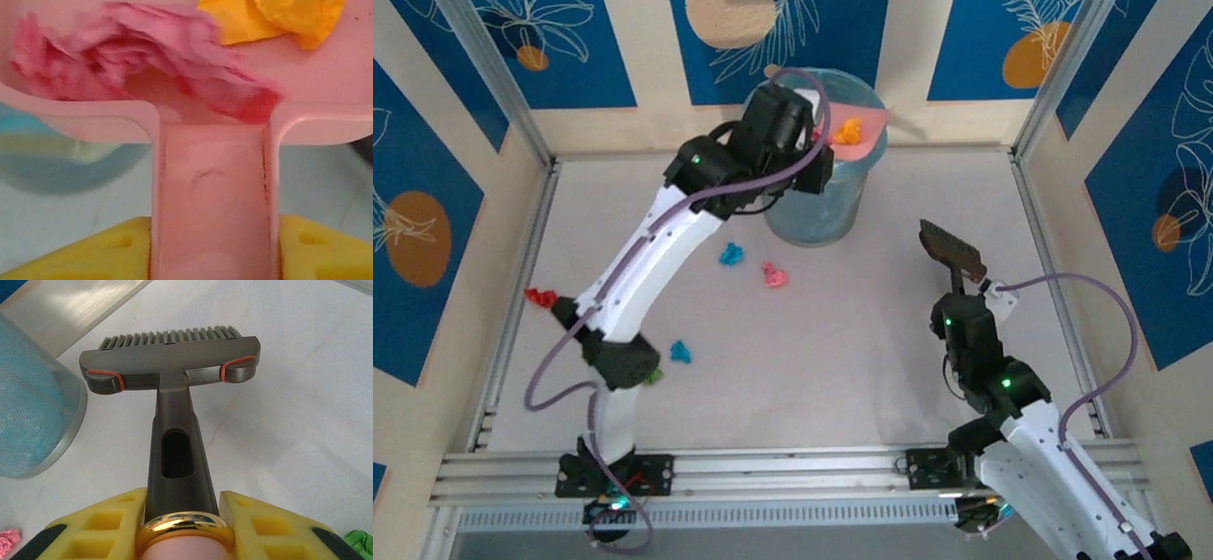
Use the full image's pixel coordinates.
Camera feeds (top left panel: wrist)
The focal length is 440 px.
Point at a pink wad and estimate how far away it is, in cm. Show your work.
Location: (129, 49)
Edges: (15, 42), (239, 68)
Apparent size = √((239 - 15)² + (68 - 42)²) = 226 px
True size ≈ 7.1 cm
Distance from the camera = focal length × true size / apparent size = 440 × 7.1 / 226 = 13.8 cm
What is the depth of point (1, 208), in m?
0.420
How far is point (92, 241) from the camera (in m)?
0.082
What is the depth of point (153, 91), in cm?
13.8
